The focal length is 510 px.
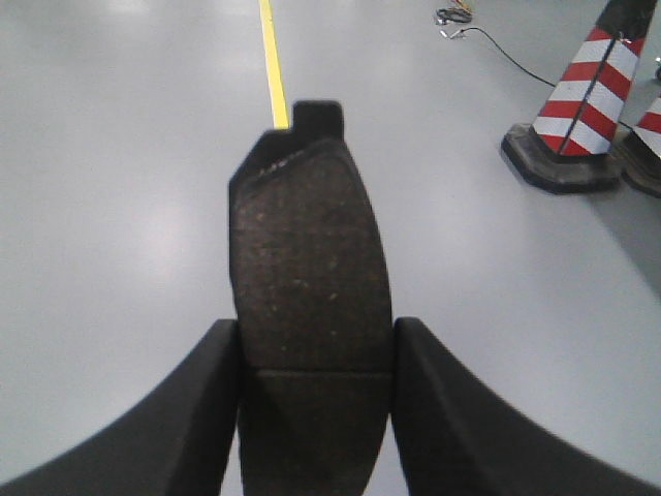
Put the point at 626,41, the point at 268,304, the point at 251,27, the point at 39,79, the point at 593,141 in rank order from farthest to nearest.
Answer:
the point at 251,27, the point at 39,79, the point at 593,141, the point at 626,41, the point at 268,304

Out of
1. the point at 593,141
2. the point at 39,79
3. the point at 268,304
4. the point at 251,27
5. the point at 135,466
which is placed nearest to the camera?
the point at 135,466

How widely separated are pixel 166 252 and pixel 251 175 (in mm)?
1382

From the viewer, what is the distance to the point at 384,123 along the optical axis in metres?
2.02

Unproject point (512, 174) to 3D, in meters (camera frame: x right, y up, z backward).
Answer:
(0.694, 0.188, -1.835)

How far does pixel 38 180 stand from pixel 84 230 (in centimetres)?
30.5

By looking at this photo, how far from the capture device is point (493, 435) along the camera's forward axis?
8.5 centimetres

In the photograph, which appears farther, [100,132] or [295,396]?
[100,132]

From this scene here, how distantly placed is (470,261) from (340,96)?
3.217 ft

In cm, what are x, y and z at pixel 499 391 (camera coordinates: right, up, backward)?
(42.3, -38.6, -120.4)

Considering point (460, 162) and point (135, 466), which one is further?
point (460, 162)

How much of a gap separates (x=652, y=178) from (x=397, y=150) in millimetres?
892

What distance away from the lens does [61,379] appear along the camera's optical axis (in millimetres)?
1151

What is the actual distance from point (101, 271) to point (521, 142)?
1.47 meters

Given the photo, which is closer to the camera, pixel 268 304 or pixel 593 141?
pixel 268 304

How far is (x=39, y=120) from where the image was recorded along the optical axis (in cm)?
188.7

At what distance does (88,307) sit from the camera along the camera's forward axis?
4.252ft

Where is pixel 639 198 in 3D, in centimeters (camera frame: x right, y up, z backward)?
(110.7, 9.6, -177.5)

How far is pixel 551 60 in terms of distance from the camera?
8.275 ft

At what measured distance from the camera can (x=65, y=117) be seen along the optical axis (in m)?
1.91

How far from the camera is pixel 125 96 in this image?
2.04 m

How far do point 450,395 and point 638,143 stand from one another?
2140 mm

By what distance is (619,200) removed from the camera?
1763 mm
